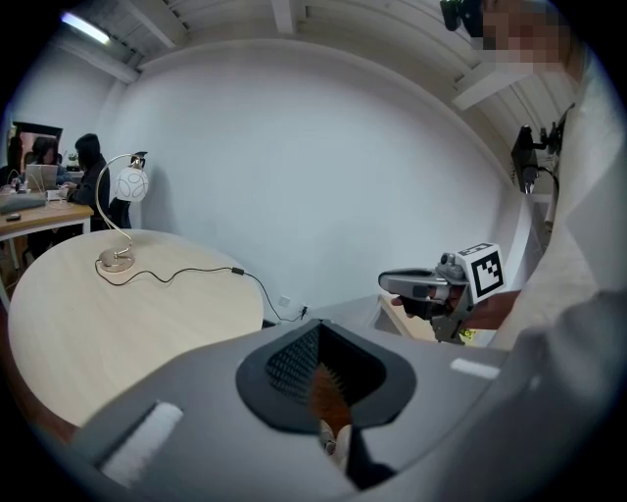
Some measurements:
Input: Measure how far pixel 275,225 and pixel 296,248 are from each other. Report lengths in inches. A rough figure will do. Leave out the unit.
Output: 9
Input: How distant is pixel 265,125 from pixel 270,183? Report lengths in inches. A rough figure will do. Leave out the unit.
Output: 19
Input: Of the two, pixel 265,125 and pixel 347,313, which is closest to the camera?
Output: pixel 265,125
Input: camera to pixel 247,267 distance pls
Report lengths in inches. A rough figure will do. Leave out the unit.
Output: 45
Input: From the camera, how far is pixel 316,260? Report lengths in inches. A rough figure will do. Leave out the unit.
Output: 45
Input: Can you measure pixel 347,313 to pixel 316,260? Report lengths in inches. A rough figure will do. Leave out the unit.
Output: 23
